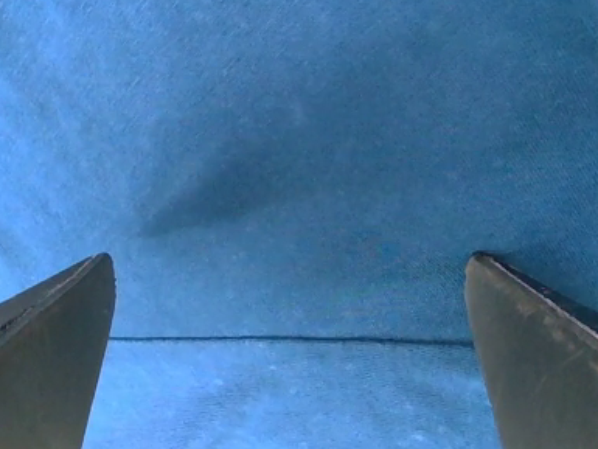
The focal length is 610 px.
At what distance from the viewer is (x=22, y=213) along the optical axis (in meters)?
0.172

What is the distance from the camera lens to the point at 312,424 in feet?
0.614

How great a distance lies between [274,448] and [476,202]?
0.361 feet

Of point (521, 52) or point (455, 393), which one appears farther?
point (455, 393)

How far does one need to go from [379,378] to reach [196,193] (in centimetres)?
7.0

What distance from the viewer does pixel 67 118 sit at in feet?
0.496

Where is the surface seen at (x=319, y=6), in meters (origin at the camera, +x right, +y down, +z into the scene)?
(0.004, -0.044, 0.122)

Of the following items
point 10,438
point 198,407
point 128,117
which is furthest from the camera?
point 198,407

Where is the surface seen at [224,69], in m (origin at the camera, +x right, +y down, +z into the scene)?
(-0.016, -0.034, 0.134)

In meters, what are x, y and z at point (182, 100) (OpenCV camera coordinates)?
(-0.027, -0.029, 0.141)

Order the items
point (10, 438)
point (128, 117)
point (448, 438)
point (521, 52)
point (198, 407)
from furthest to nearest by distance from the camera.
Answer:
point (198, 407) > point (448, 438) > point (128, 117) > point (521, 52) > point (10, 438)

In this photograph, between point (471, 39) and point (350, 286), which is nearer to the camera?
point (471, 39)

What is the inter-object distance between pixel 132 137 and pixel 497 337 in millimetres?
96

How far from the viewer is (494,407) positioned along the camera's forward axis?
0.133 meters

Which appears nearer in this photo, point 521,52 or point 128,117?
point 521,52

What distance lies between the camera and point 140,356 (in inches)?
7.45

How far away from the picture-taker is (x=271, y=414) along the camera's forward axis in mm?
190

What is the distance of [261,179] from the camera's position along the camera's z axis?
0.481 ft

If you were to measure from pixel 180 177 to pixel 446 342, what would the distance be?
0.079 meters

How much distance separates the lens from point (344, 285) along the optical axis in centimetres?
15.8

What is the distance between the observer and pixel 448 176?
0.444 feet

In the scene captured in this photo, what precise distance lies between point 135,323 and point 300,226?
0.215 ft
